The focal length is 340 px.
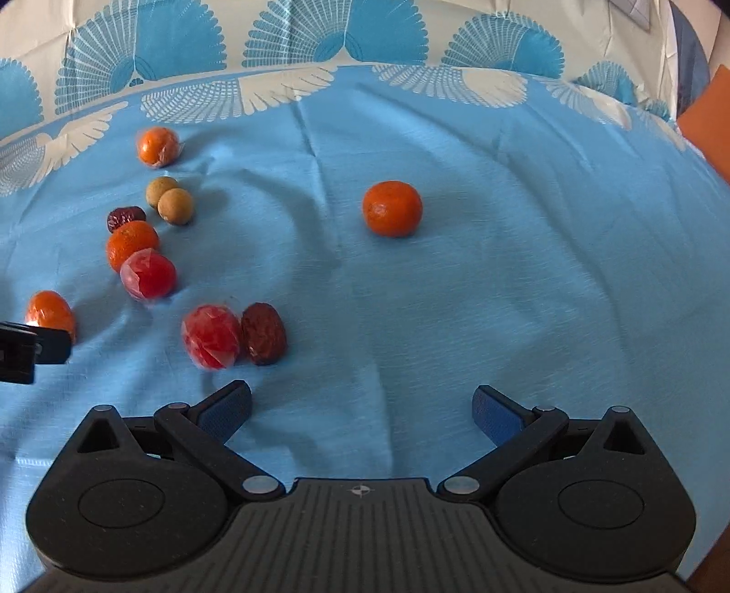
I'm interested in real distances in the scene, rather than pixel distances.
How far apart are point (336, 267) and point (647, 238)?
0.305 meters

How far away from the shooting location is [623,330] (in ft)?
0.579

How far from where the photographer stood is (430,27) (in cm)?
38.2

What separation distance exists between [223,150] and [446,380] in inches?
10.12

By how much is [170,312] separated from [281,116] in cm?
23.2

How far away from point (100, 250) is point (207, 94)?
26.5 centimetres

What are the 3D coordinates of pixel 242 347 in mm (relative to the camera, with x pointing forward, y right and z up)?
(159, -58, -20)

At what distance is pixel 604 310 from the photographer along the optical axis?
0.181 m

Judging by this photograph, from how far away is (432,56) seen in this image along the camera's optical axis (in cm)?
42.1

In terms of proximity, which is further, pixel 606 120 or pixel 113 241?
pixel 606 120

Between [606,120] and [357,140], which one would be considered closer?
[357,140]

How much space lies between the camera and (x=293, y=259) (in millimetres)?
196

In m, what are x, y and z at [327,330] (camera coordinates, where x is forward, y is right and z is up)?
(0.170, -0.017, -0.013)

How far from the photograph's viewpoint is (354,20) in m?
0.357

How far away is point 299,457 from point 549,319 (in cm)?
15.6

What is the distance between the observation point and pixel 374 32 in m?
0.376

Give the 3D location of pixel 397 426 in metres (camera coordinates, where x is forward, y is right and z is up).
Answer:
(0.144, 0.016, -0.053)

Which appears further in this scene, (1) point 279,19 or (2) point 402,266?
(1) point 279,19

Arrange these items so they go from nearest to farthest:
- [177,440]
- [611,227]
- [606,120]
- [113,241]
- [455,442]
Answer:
[177,440] → [455,442] → [113,241] → [611,227] → [606,120]

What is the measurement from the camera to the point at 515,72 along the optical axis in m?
0.423

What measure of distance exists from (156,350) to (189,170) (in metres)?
0.165

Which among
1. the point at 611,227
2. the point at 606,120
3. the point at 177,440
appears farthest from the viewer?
the point at 606,120

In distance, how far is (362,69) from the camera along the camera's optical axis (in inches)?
15.15
